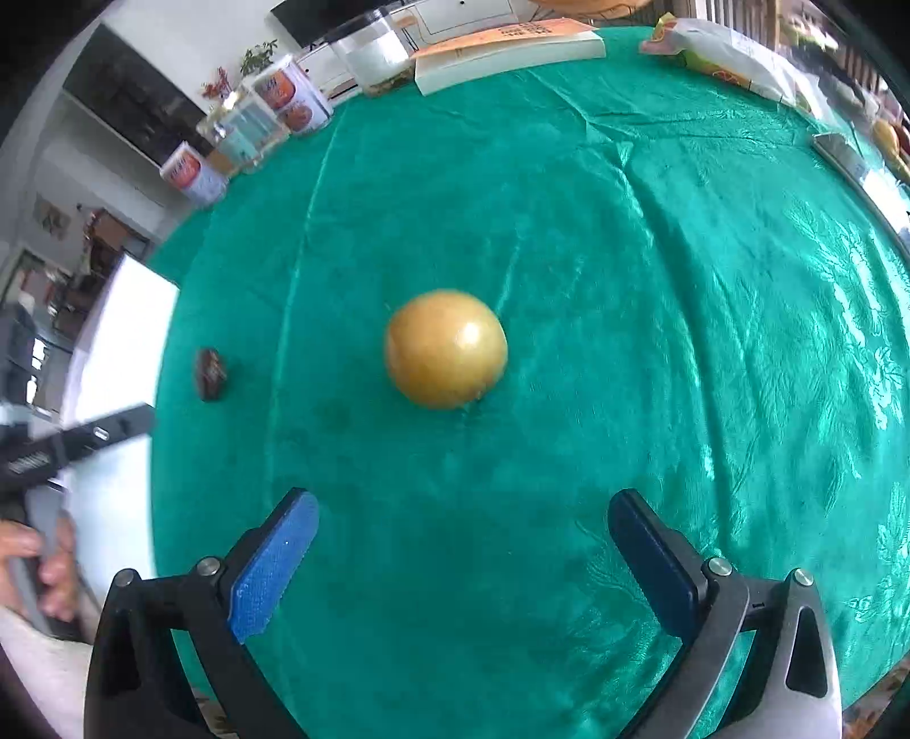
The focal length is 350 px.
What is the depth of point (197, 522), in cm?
20.3
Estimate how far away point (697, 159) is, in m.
0.148
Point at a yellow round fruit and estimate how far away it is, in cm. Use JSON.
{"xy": [447, 350], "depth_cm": 12.1}
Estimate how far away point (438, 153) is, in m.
0.220
